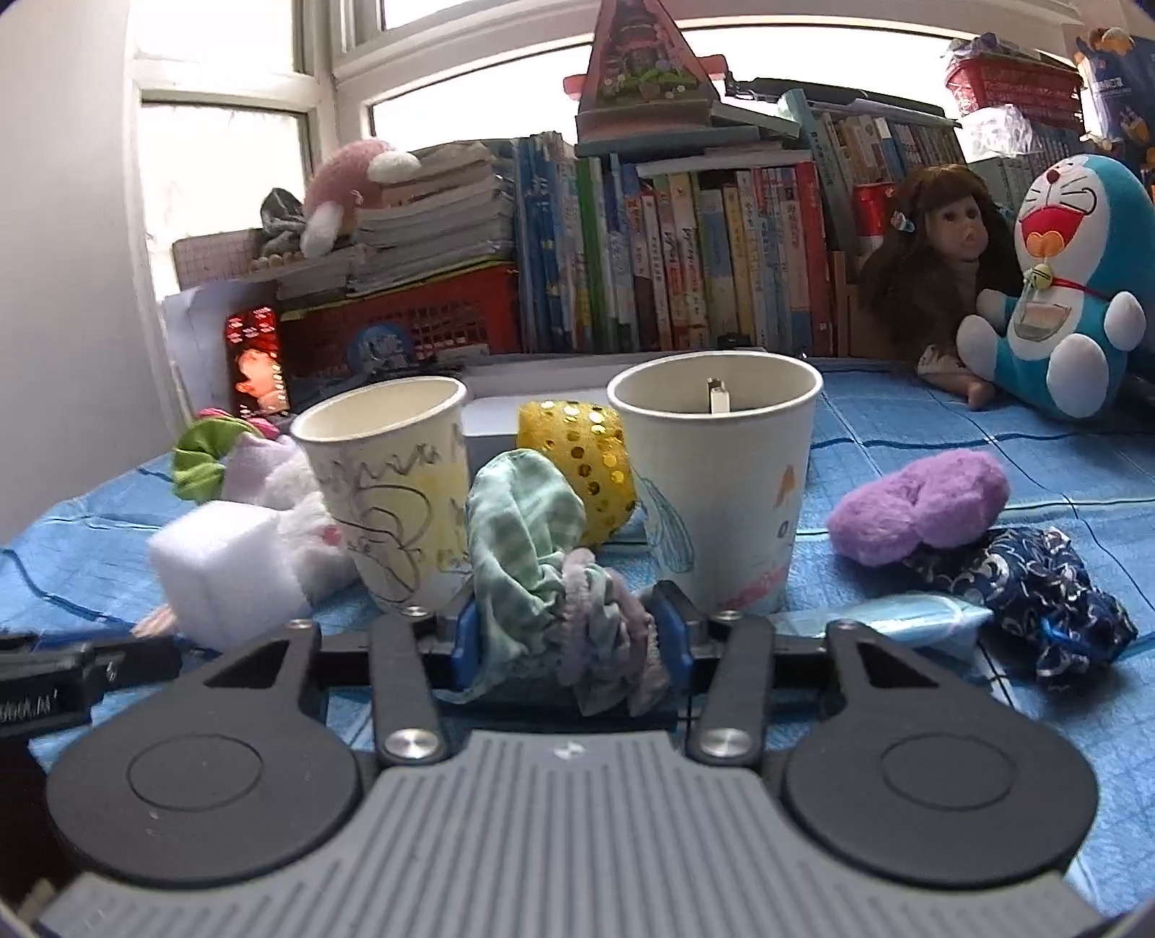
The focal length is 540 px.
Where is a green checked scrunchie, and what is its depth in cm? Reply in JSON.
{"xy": [520, 548], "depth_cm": 14.1}
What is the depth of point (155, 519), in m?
0.35
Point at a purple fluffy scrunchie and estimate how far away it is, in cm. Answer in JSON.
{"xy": [917, 516], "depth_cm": 17.2}
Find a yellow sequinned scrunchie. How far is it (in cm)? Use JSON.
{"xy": [585, 470], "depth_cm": 24.2}
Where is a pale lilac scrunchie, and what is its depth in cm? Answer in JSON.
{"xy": [606, 628], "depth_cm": 14.5}
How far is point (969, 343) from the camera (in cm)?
37.3
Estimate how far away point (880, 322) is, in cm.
47.7
